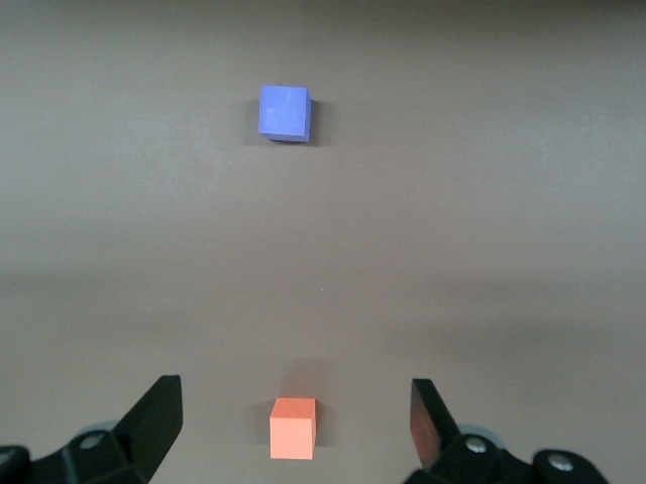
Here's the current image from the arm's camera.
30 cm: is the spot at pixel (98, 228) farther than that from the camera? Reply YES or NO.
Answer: YES.
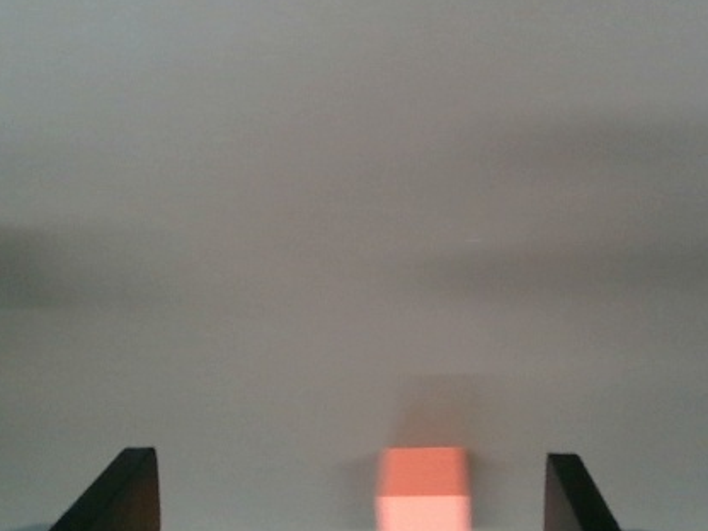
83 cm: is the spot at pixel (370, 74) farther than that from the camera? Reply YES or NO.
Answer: NO.
